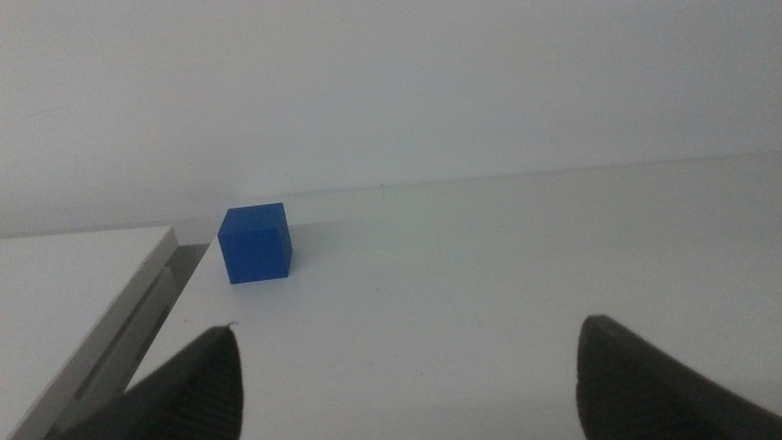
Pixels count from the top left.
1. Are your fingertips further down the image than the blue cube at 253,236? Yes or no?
yes
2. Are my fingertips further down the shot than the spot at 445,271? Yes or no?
yes
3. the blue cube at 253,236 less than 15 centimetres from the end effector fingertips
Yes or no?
no
